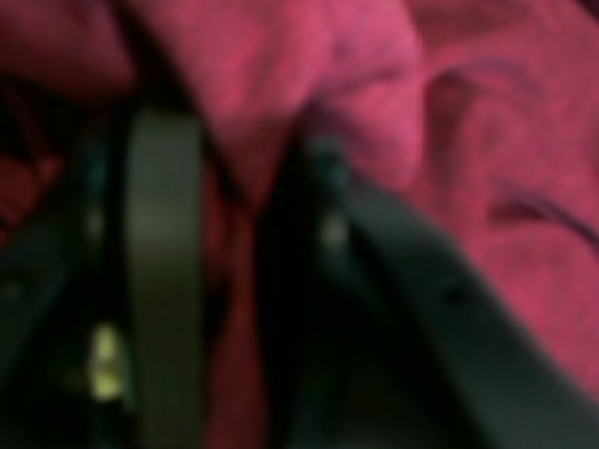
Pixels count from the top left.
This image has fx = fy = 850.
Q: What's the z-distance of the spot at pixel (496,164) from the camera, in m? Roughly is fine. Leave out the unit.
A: 0.19
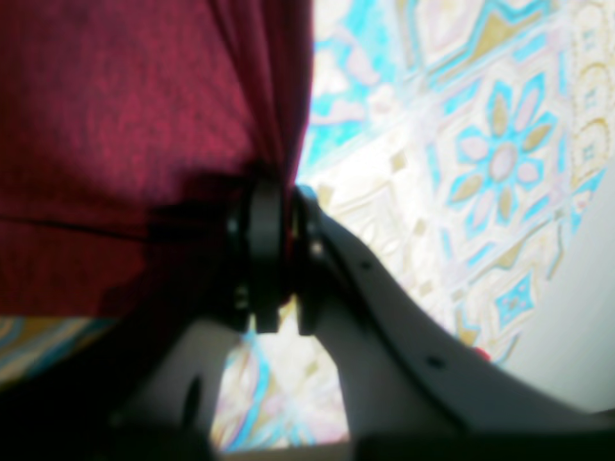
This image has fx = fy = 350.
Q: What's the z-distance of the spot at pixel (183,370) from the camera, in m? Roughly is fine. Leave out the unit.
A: 0.06
